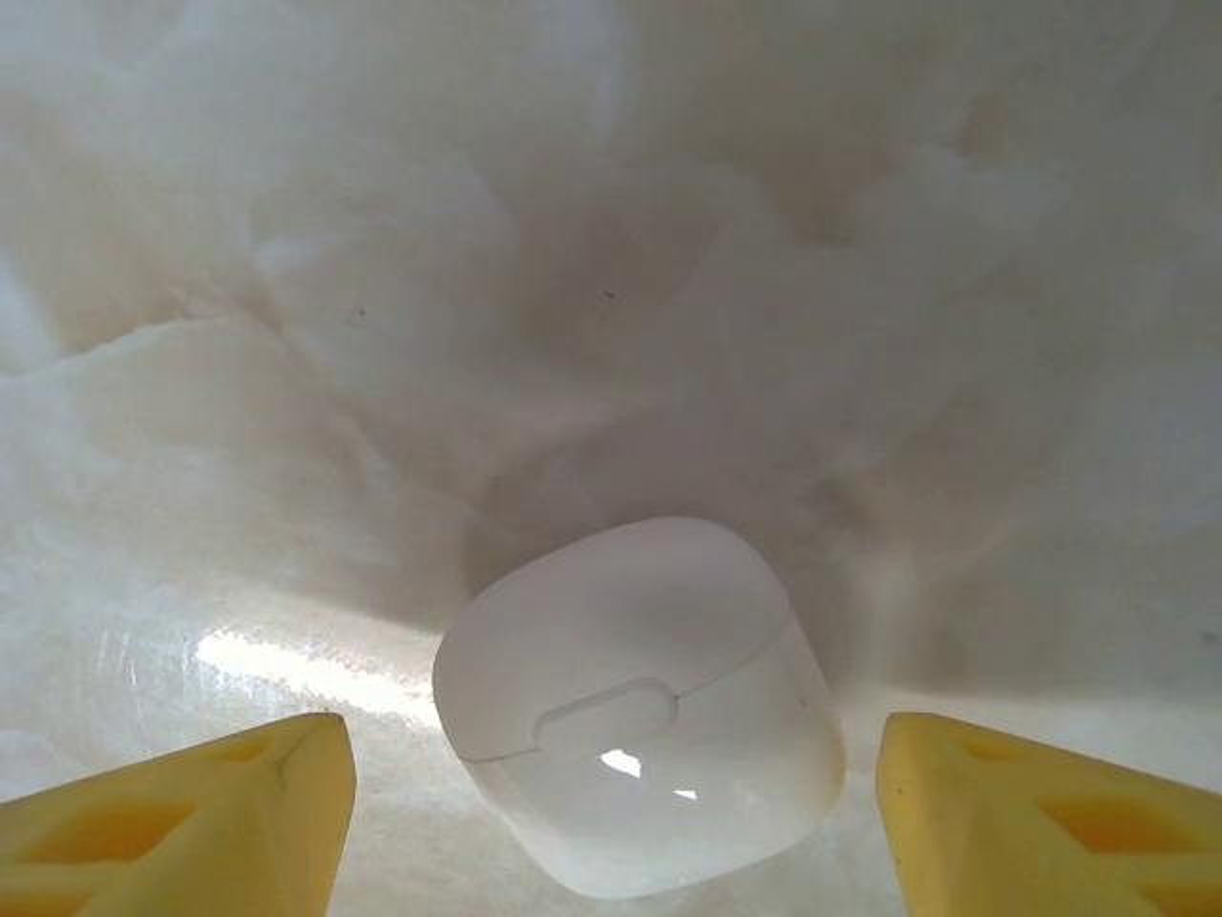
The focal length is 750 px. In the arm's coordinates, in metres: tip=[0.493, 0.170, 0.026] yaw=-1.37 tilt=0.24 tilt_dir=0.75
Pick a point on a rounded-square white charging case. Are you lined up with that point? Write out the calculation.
Rounded-square white charging case: at (640, 736)
Where the gripper would land: (616, 750)
Offset right in the picture ≈ 0.004 m
Offset up in the picture ≈ 0.007 m
Picture right, in the arm's axes = (cos(yaw), sin(yaw)) = (cos(-1.37), sin(-1.37)) = (0.199, -0.980)
Picture up, in the arm's axes = (-sin(yaw), cos(yaw)) = (0.980, 0.199)
Move = offset right × picture right + offset up × picture up = 0.004 × (0.199, -0.980) + 0.007 × (0.980, 0.199) = (0.008, -0.003) m
Target = tip + move = (0.493, 0.170) + (0.008, -0.003) = (0.501, 0.167) m
Distance to move = √(0.008² + (-0.003)²) = 0.009 m
Lined up (within 0.02 m)? 0.009 < 0.02, so yes
